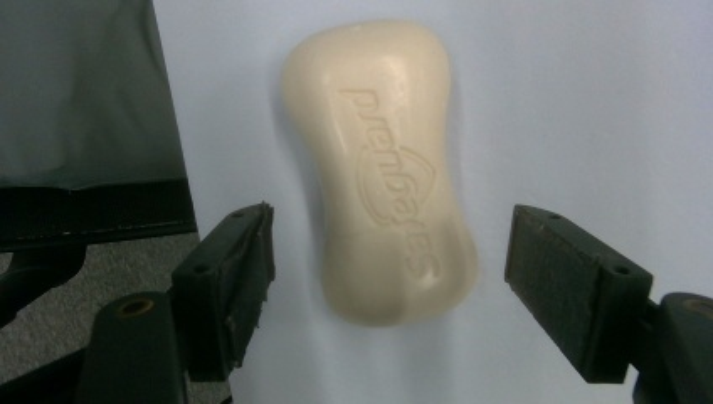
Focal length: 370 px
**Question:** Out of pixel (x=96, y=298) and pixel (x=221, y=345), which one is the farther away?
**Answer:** pixel (x=96, y=298)

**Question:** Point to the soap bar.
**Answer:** (x=382, y=169)

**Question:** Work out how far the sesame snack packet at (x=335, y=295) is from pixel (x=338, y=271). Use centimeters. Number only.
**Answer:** sesame snack packet not found

